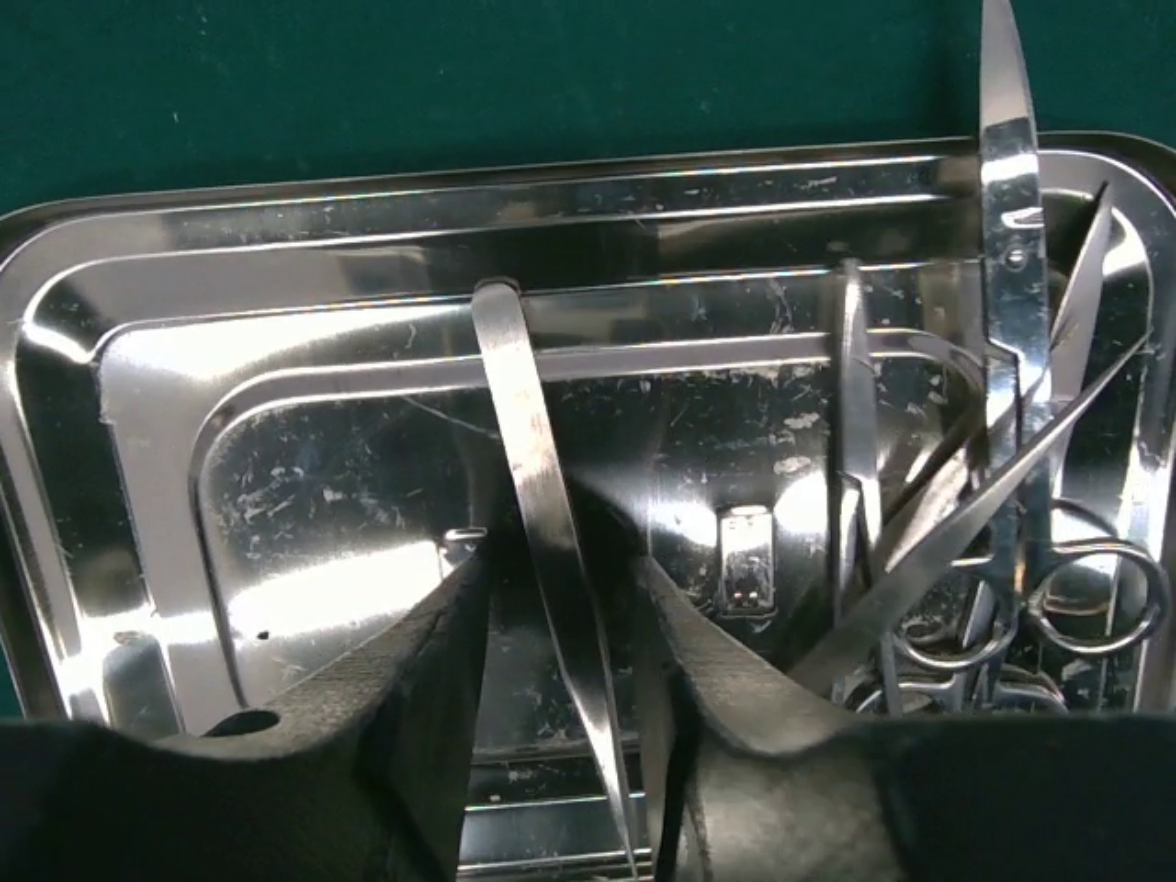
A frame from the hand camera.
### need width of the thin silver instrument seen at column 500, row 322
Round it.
Something like 1 centimetre.

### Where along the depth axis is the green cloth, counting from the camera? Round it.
The camera is 13 centimetres from the green cloth.

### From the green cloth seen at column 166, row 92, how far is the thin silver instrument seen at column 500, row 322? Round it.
It comes to 7 centimetres.

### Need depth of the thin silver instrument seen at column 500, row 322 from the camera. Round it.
The camera is 14 centimetres from the thin silver instrument seen at column 500, row 322.

